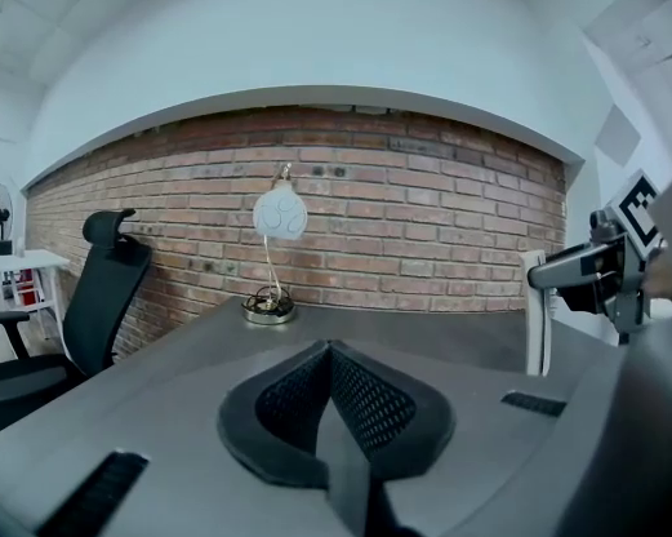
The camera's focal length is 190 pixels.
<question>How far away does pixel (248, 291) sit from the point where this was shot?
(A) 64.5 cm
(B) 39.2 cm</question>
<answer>(A) 64.5 cm</answer>
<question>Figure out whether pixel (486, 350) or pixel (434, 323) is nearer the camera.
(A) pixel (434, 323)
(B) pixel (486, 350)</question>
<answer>(B) pixel (486, 350)</answer>
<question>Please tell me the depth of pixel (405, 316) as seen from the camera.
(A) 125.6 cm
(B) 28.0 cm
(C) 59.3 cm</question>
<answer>(C) 59.3 cm</answer>
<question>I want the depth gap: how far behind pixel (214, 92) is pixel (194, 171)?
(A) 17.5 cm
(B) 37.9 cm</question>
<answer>(A) 17.5 cm</answer>
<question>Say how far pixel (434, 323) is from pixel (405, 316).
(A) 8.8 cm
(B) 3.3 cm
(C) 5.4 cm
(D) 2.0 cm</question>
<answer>(A) 8.8 cm</answer>
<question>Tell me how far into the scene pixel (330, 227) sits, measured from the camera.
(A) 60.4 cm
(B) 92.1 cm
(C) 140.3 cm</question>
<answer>(A) 60.4 cm</answer>
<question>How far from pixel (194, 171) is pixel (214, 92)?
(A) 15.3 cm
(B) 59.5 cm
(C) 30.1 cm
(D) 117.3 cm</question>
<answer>(C) 30.1 cm</answer>
